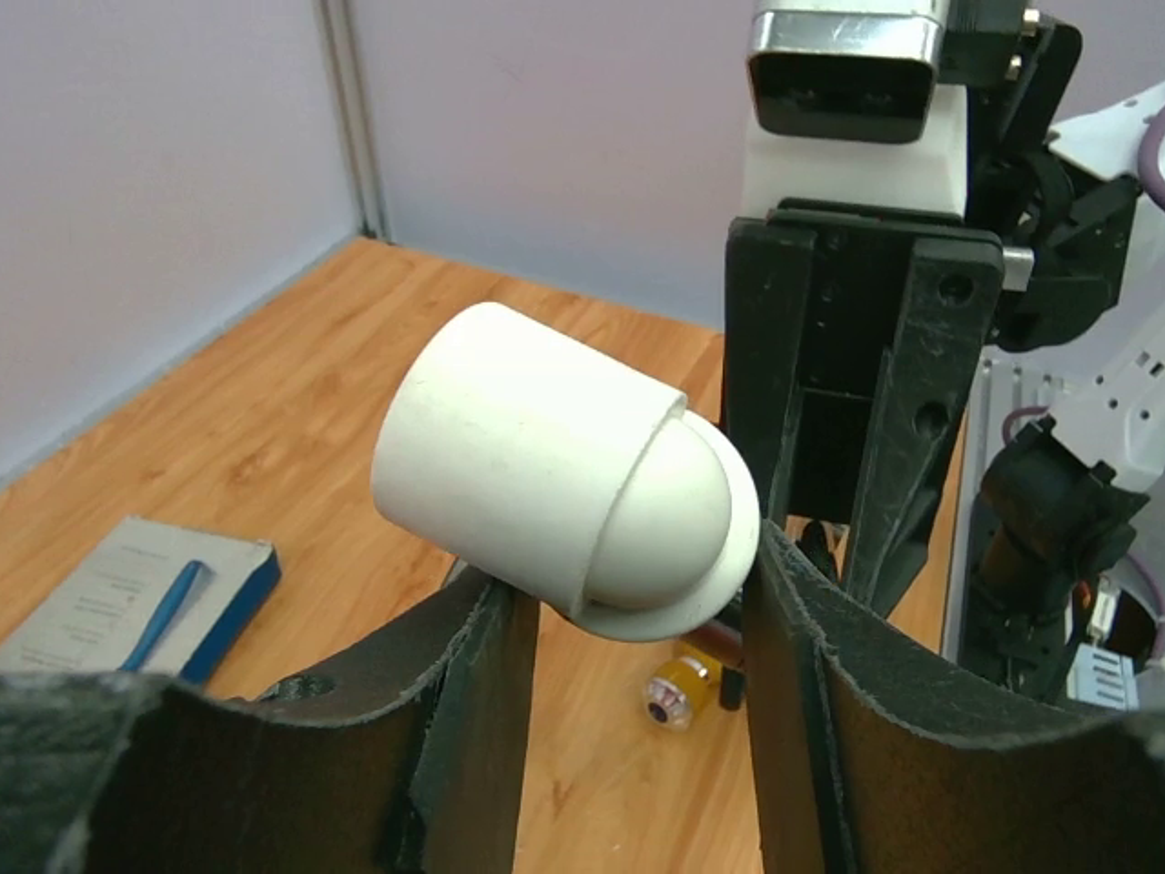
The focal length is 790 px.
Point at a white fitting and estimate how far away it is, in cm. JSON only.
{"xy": [552, 468], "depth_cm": 10.7}
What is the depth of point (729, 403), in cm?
21.2
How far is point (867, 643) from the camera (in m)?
0.089
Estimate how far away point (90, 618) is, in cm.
48.9
